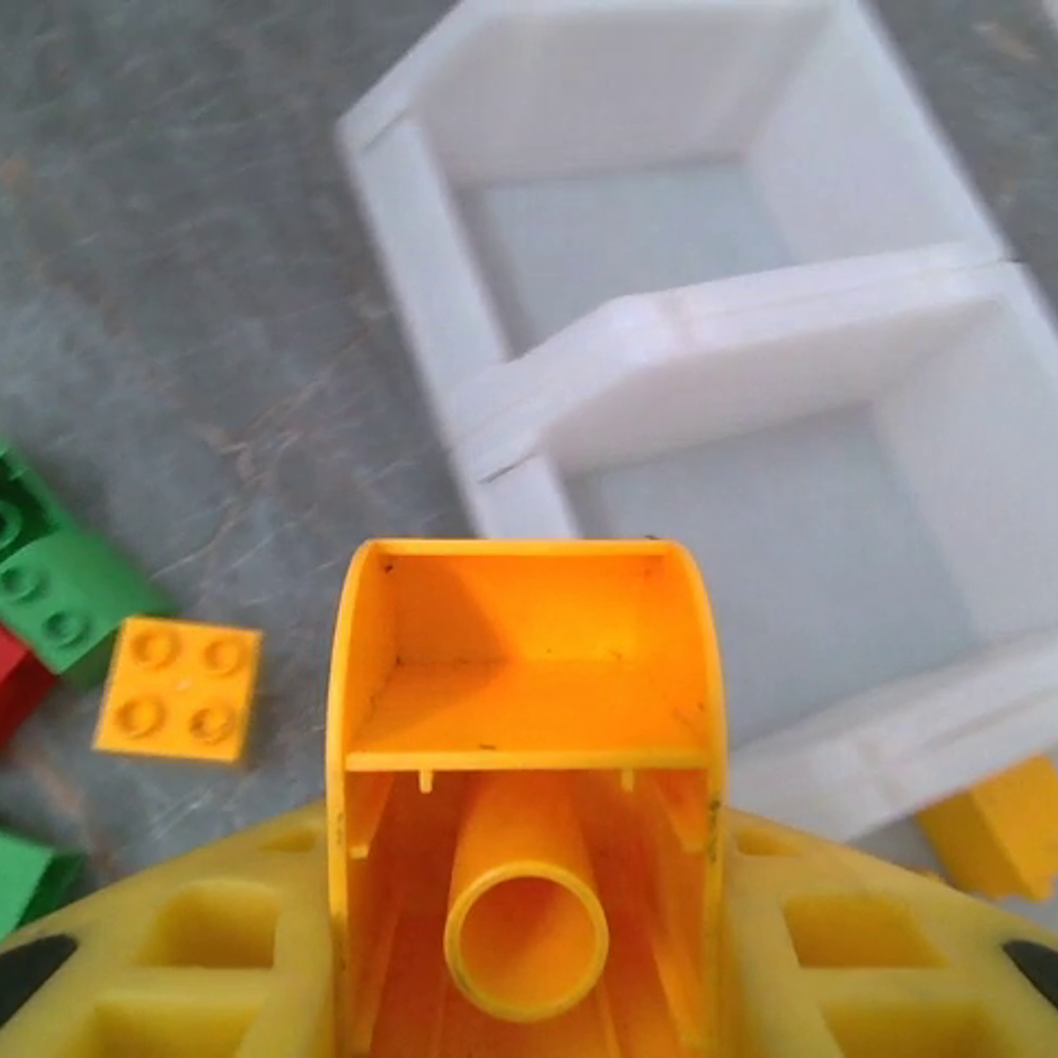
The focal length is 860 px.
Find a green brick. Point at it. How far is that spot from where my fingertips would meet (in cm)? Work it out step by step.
Where the fingertips would meet: pixel (539, 845), depth ≈ 9.3 cm
Green brick: pixel (65, 594), depth ≈ 21.3 cm
Forward = object depth - fingertip depth = 21.3 - 9.3 = 12.0 cm
Right of the fingertips ≈ -11.8 cm
Down from the fingertips ≈ -1.7 cm
Total distance = √(forward² + right² + down²) = √(12.0² + (-11.8)² + (-1.7)²) = 16.9 cm
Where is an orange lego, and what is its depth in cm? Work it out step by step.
Location: (181, 682)
Opposite edges: (108, 680), (252, 701)
Apparent size = √((252 - 108)² + (701 - 680)²) = 146 px
True size ≈ 3.3 cm
Distance = focal length · true size / apparent size = 860 · 3.3 / 146 = 19.4 cm
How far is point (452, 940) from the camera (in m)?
0.07
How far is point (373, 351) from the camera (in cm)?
29.1
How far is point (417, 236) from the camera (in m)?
0.26
